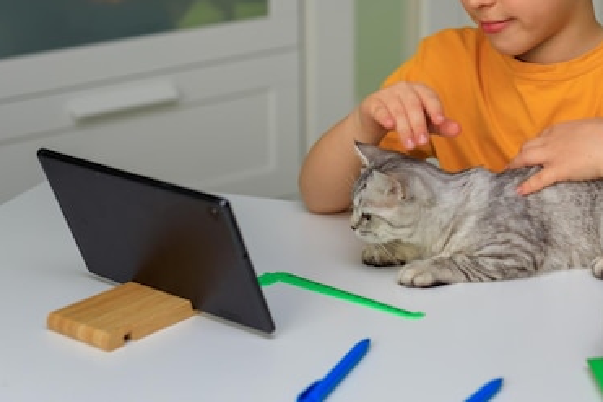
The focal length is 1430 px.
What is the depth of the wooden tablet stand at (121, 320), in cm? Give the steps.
Edge pixels: (47, 327), (195, 310)
Actual span ≈ 13.0 cm
Span in the image = √((195 − 47)² + (327 − 310)²) = 149 px
Distance = focal length × actual span / span in the image = 1430 × 13.0 / 149 = 124.8 cm
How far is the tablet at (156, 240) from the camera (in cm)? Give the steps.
Edge pixels: (37, 151), (275, 329)
Actual span ≈ 26.1 cm
Span in the image = √((275 − 37)² + (329 − 151)²) = 297 px
Distance = focal length × actual span / span in the image = 1430 × 26.1 / 297 = 125.7 cm
